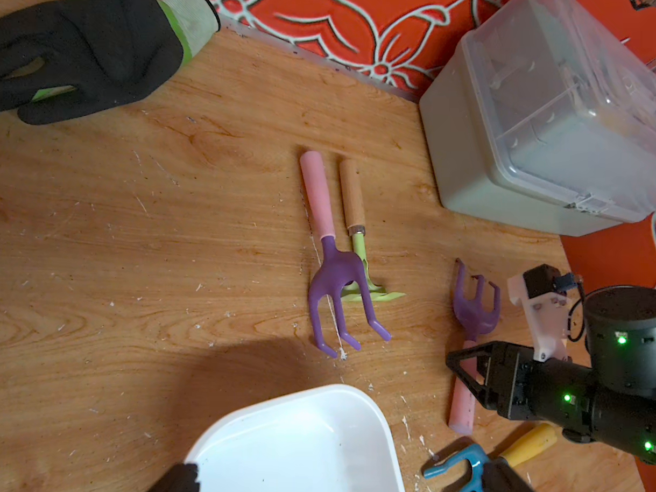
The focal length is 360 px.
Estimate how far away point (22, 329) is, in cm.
24.1
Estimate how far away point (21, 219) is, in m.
0.259
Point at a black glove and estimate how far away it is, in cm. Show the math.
Location: (112, 41)
Endpoints: (52, 1), (96, 111)
Apparent size = √((96 - 52)² + (111 - 1)²) = 118 px
True size ≈ 9.7 cm
Distance from the camera = focal length × true size / apparent size = 360 × 9.7 / 118 = 29.6 cm
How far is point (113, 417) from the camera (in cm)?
25.2
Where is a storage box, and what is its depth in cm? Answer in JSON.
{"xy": [561, 142], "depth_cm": 41.2}
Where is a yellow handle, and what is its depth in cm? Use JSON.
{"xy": [543, 436], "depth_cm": 45.6}
